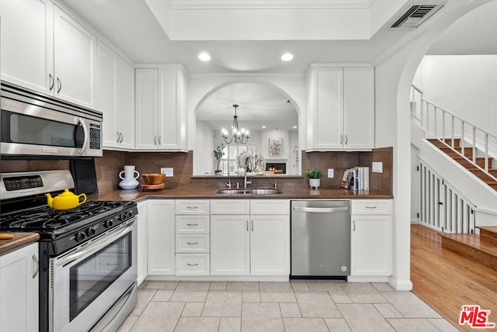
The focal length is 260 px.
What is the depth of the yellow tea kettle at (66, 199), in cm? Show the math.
Opposite edges: (47, 204), (85, 194)
True span ≈ 25.3 cm
Span in the image = √((85 − 47)² + (204 − 194)²) = 39 px
Distance from the camera = focal length × true span ÷ span in the image = 260 × 25.3 ÷ 39 = 168.7 cm
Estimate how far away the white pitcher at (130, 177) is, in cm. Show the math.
Opposite edges: (129, 165), (129, 189)
True span ≈ 29.2 cm
Span in the image = 189 − 165 = 24 px
Distance from the camera = focal length × true span ÷ span in the image = 260 × 29.2 ÷ 24 = 316.3 cm
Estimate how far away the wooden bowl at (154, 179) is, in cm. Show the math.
Opposite edges: (142, 177), (165, 177)
True span ≈ 26.4 cm
Span in the image = 165 − 142 = 23 px
Distance from the camera = focal length × true span ÷ span in the image = 260 × 26.4 ÷ 23 = 298.4 cm
